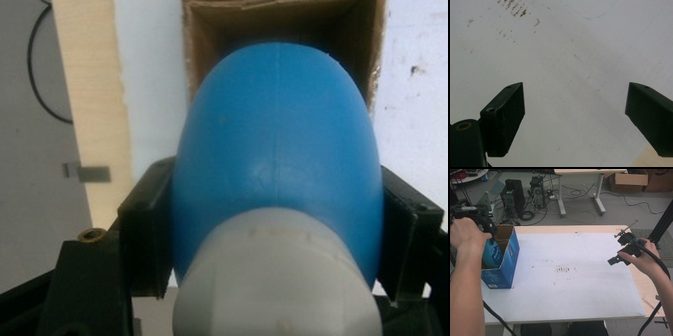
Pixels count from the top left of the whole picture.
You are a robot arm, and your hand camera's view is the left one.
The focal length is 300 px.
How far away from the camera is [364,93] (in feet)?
0.516

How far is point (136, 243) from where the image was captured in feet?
0.245

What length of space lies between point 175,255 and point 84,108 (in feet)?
1.140

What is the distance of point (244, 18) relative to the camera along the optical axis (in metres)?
0.181

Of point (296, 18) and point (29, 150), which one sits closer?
point (296, 18)

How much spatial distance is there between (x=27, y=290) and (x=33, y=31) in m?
1.263

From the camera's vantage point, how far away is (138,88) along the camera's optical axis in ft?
1.156

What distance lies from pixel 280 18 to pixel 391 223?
0.150m

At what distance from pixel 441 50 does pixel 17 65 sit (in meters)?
1.274

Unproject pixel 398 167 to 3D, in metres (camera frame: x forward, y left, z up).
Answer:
(0.313, -0.184, 0.001)

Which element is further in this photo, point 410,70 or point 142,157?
point 142,157

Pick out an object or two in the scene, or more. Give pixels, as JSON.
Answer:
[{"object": "white cap", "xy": [280, 280]}, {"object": "box", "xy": [283, 24]}]

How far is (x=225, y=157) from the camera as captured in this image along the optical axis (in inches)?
2.94

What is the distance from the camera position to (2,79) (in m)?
1.122

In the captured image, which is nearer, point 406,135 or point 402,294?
point 402,294

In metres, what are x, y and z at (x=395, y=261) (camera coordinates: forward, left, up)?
(0.077, -0.045, -0.024)

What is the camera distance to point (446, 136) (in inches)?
11.69

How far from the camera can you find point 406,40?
282mm
